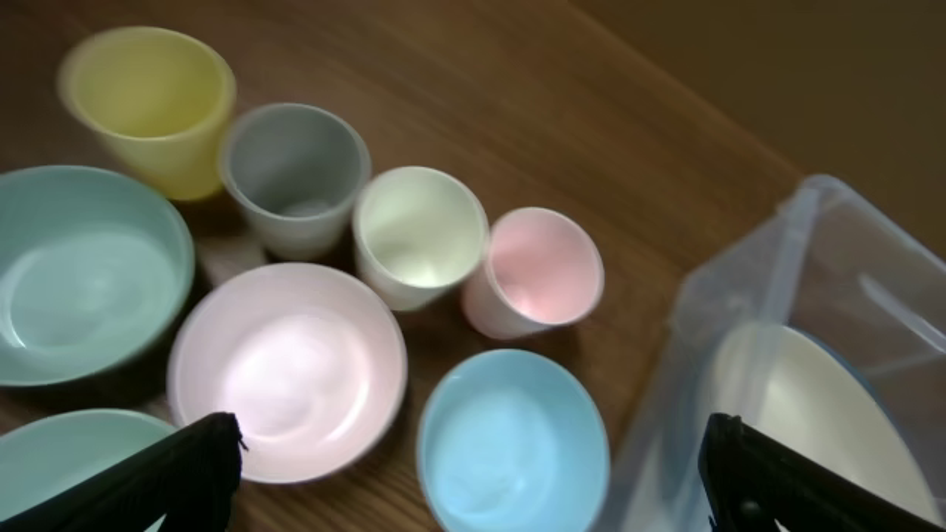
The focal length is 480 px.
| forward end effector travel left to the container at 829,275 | 25.2 cm |
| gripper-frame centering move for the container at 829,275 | 27.0 cm right; 9.3 cm down |
